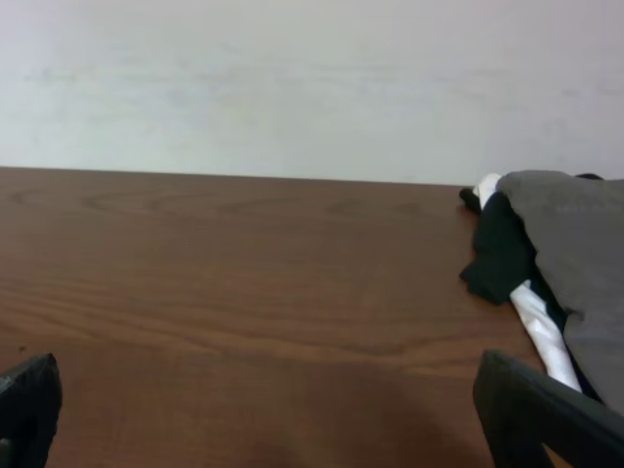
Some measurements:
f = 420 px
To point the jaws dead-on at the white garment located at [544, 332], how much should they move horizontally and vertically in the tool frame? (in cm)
right 21.5 centimetres; down 13.3 centimetres
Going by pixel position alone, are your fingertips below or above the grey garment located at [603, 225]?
below
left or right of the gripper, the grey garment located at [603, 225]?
right
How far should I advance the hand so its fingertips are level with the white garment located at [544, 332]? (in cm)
19.2 centimetres
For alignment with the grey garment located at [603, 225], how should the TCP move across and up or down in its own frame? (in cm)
right 30.8 centimetres; down 8.1 centimetres
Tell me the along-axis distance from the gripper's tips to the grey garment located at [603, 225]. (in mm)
280 millimetres
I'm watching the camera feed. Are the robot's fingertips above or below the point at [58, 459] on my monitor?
above
